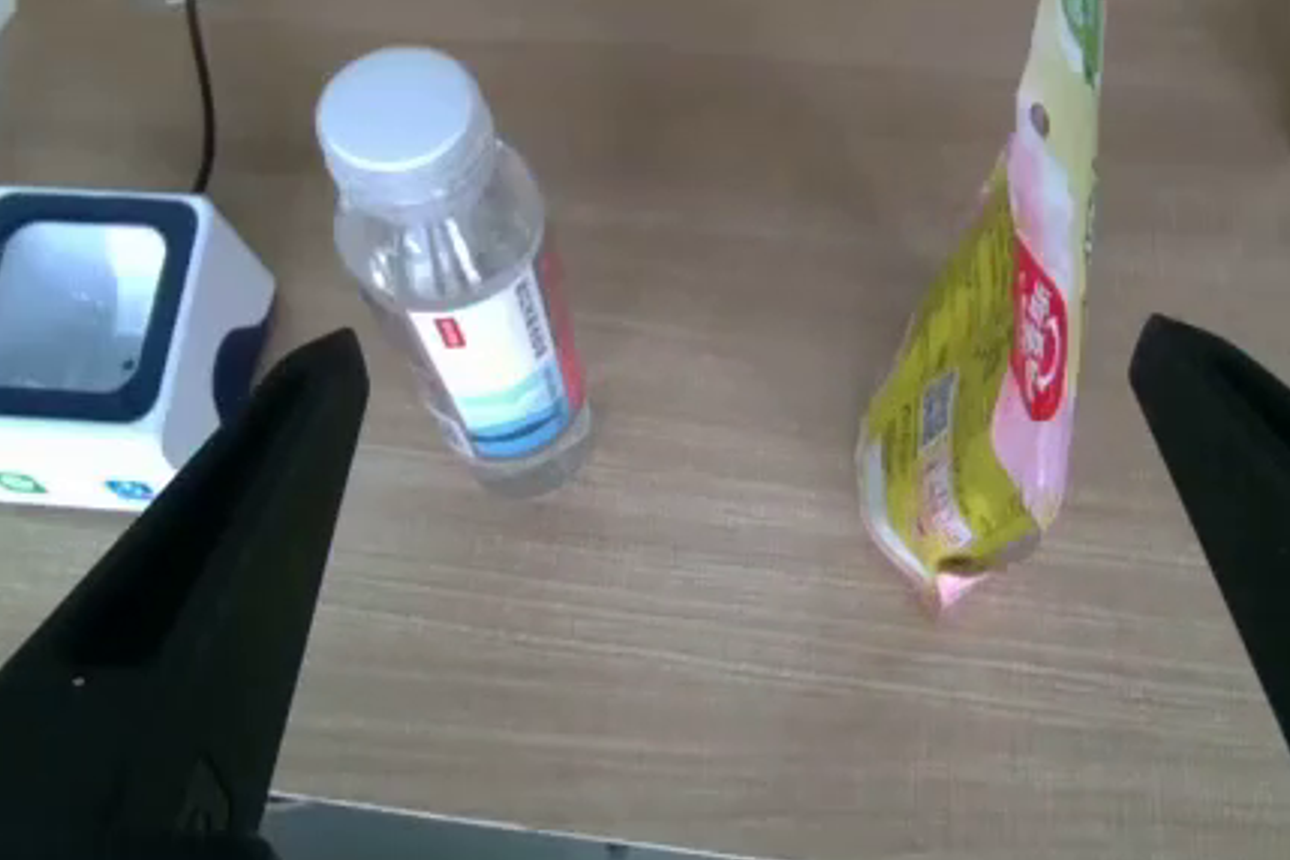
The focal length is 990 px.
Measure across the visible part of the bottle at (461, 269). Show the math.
Real size ≈ 4.8 cm
Edges: (380, 314), (541, 226)
Size in the image = sqrt((541 - 380)^2 + (314 - 226)^2) = 183 px
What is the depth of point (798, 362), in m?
0.422
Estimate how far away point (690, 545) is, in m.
0.388
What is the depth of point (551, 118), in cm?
47.4
